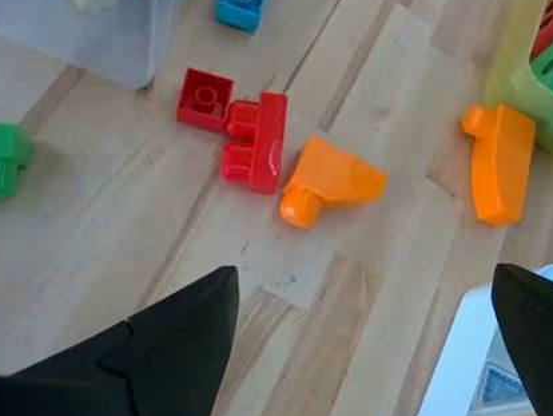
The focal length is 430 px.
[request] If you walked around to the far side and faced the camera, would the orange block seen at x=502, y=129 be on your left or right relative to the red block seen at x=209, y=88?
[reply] left
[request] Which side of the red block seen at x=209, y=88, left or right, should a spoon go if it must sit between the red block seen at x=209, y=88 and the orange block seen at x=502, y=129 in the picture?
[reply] right
